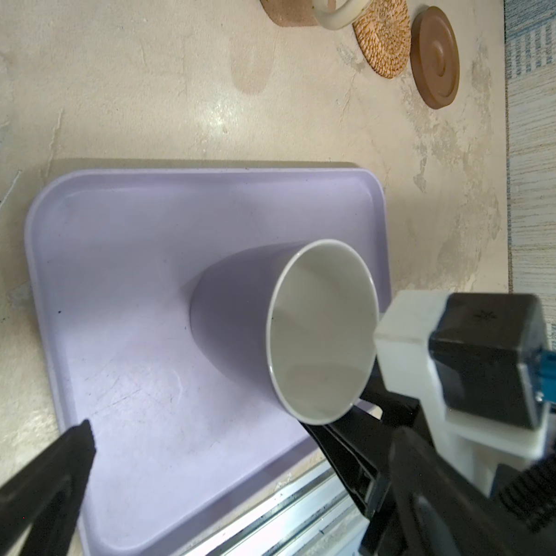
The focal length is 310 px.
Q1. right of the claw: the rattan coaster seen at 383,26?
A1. yes

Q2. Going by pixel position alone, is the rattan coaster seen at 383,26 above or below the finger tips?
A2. In the camera image, the rattan coaster seen at 383,26 is above the finger tips.

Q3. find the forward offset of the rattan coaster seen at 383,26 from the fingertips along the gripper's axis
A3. Still 33.9 centimeters.

